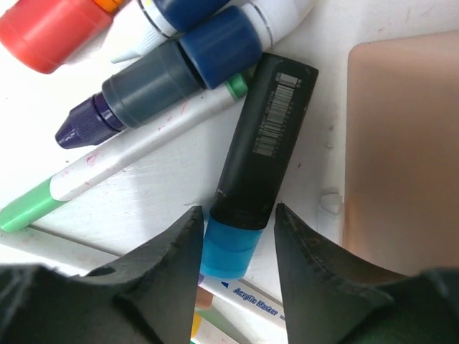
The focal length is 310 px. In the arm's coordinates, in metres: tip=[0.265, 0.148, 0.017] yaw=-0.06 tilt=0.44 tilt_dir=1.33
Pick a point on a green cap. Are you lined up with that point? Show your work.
Green cap: pixel (34, 204)
Going straight down, the gripper lands at: (238, 211)
Offset right in the picture ~ -0.091 m
Offset up in the picture ~ 0.011 m
Picture right, in the arm's axes = (cos(yaw), sin(yaw)) = (cos(-0.06), sin(-0.06)) = (0.998, -0.060)
Picture up, in the arm's axes = (-sin(yaw), cos(yaw)) = (0.060, 0.998)
Move = offset right * picture right + offset up * picture up = -0.091 * (0.998, -0.060) + 0.011 * (0.060, 0.998) = (-0.090, 0.016) m
Target = tip + move = (0.265, 0.148) + (-0.090, 0.016) = (0.175, 0.164) m
Length of the move = sqrt((-0.090)**2 + 0.016**2) = 0.091 m
Lined up (within 0.02 m)? 0.091 >= 0.02, so no
